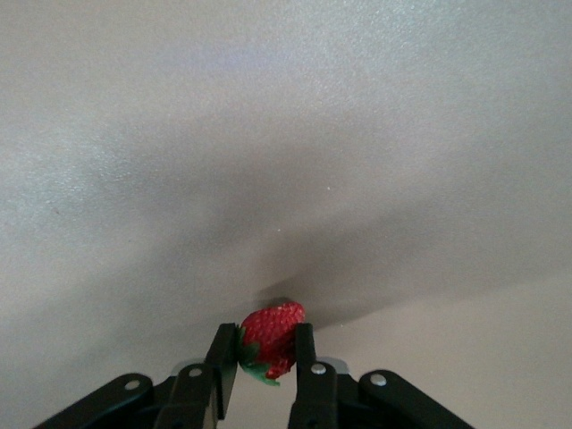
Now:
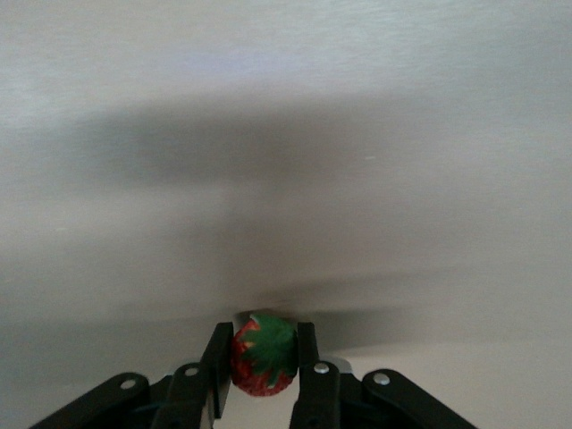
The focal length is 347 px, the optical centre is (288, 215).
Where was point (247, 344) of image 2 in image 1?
moved
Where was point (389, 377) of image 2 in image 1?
on the gripper
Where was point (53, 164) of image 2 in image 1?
out of view
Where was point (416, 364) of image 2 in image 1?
out of view
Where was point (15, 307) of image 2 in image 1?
out of view
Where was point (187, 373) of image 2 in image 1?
on the gripper
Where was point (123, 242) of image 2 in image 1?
out of view
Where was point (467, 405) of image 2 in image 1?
out of view
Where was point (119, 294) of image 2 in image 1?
out of view
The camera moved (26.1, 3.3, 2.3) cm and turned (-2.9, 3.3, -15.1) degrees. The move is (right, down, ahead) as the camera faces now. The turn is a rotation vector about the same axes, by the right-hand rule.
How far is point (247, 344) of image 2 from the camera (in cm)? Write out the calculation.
Match in image 1: it moved, so can't triangulate
Estimated depth ≈ 13.7 cm
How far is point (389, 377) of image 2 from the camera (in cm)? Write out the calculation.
Match in image 1: it moves with the camera, so can't triangulate
Estimated depth ≈ 10.8 cm
